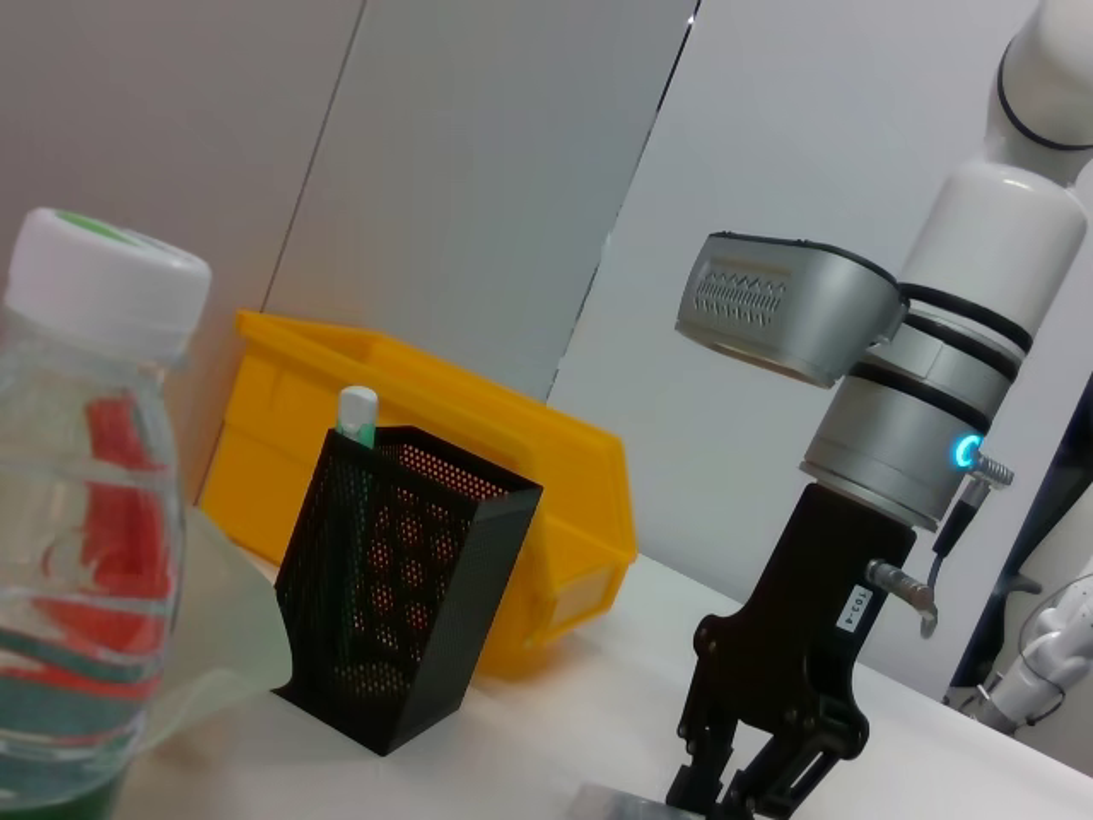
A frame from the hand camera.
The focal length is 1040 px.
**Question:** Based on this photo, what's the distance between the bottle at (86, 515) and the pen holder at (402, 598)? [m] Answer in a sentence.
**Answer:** A straight line from the bottle at (86, 515) to the pen holder at (402, 598) would be 0.223 meters long.

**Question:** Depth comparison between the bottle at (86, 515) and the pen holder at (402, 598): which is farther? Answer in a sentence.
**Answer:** In this photo, of the bottle at (86, 515) and the pen holder at (402, 598), the more distant one is the pen holder.

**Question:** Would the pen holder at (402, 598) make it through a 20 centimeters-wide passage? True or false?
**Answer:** true

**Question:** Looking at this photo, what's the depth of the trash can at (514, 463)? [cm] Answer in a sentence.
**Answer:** The range from the camera to the trash can at (514, 463) is 48.3 centimeters.

